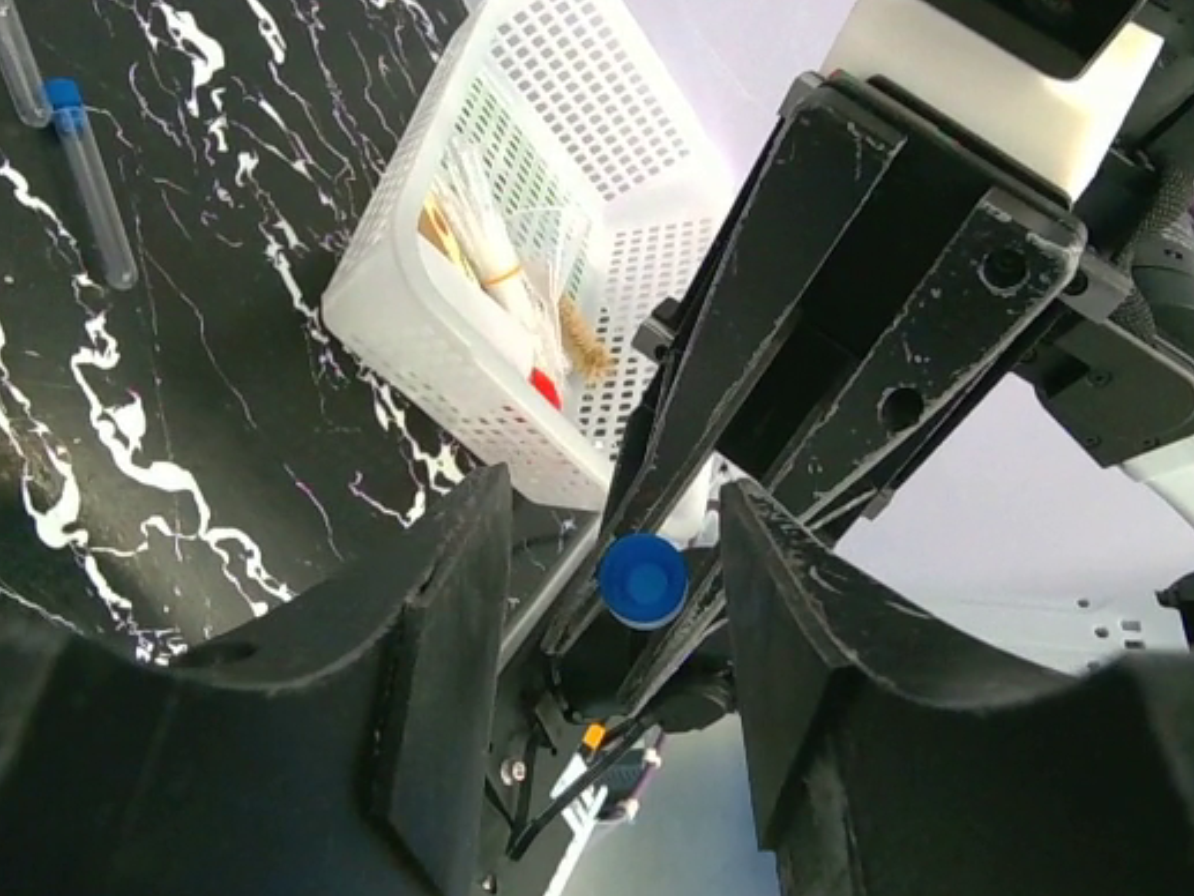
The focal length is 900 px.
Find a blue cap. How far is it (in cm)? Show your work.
Pixel: (645, 573)
Opposite edges: (643, 534), (643, 629)
Apparent span = 629 − 534 = 95 px
Actual span ≈ 1.4 cm
Distance = focal length × actual span / apparent span = 900 × 1.4 / 95 = 13.3 cm
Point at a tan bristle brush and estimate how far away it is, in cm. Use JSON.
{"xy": [585, 347], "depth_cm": 61.8}
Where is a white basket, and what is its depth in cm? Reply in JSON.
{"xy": [553, 81], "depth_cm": 65.4}
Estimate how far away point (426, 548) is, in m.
0.107
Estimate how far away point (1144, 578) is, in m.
0.716
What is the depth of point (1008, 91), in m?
0.176
